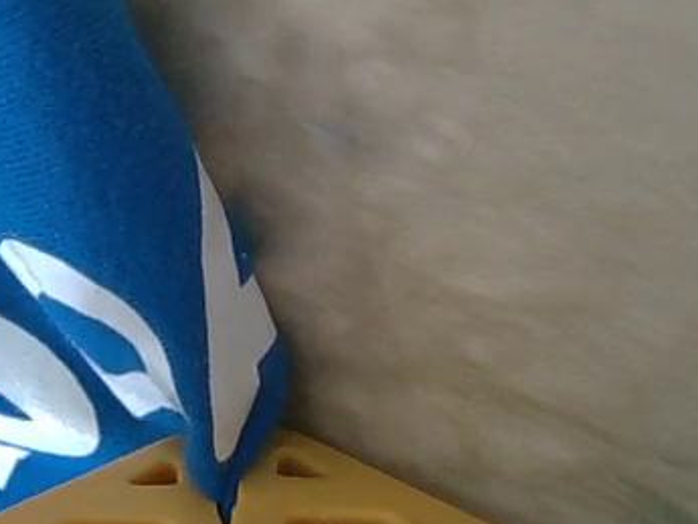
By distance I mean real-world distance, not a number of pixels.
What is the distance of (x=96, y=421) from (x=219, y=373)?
0.026 meters

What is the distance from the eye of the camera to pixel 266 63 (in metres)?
0.069

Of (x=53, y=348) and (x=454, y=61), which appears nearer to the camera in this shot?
(x=454, y=61)

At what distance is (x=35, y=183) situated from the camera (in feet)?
0.224

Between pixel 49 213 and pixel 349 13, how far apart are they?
3.2 cm

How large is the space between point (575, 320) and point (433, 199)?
0.54 inches

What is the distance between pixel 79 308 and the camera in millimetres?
74

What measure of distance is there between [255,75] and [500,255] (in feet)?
0.086

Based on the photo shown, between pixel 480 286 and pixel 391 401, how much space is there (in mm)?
18

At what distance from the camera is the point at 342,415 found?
0.274ft

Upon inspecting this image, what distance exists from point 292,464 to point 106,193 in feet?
0.113

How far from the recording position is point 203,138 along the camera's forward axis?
7.8 centimetres

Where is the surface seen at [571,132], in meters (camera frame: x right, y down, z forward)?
(0.015, -0.009, 0.056)

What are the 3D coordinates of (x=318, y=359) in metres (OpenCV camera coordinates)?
(-0.003, 0.010, 0.082)

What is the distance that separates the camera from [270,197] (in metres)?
0.076

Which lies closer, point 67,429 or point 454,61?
point 454,61

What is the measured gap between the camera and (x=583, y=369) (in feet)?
0.212

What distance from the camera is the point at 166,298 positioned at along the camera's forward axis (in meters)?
0.071

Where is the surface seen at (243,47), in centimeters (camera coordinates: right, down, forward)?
(-0.9, -1.9, 6.9)

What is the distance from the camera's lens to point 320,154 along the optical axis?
0.229 feet
